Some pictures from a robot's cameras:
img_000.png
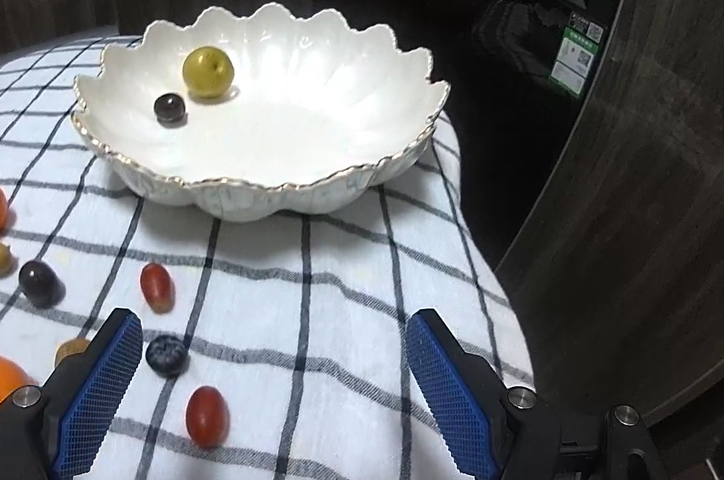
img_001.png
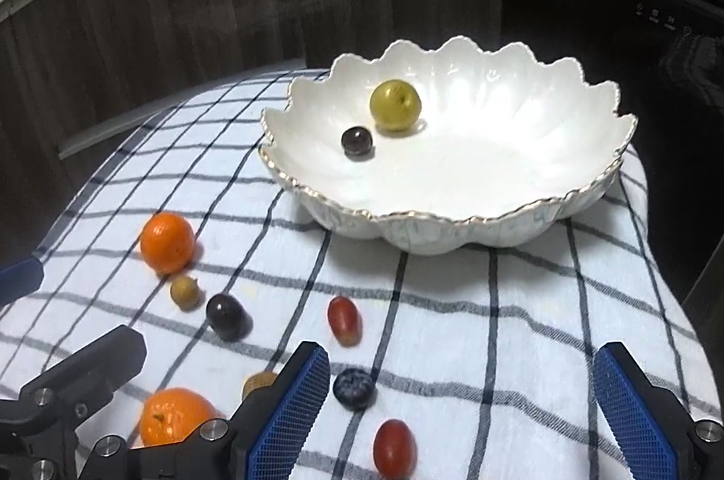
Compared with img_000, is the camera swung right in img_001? No
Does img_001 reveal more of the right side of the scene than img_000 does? No
